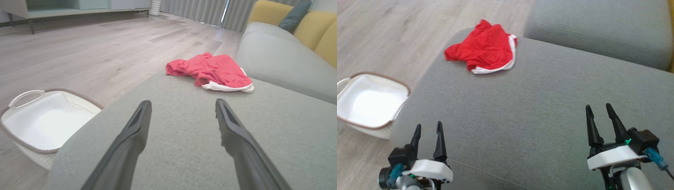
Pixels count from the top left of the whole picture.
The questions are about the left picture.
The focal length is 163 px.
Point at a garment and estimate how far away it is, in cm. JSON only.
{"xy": [214, 69], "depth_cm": 40.1}
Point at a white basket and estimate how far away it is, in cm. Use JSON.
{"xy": [79, 110], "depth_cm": 62.8}
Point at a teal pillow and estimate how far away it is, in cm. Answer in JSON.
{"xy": [294, 15], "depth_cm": 206.7}
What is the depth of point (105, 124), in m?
0.26
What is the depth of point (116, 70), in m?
1.14
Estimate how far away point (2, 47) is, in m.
1.13
